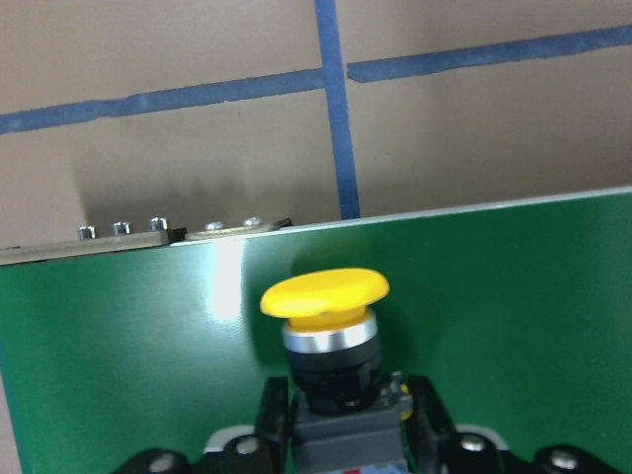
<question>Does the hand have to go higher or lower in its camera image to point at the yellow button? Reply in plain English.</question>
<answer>In the wrist camera frame, the gripper points at the yellow button by going up.</answer>
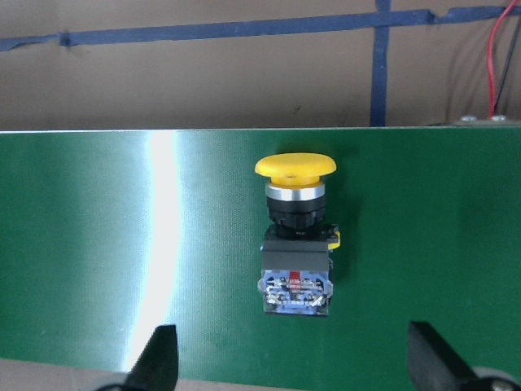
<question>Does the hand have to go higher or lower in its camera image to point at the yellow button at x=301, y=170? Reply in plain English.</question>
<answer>In the wrist camera frame, the gripper points at the yellow button at x=301, y=170 by going up.</answer>
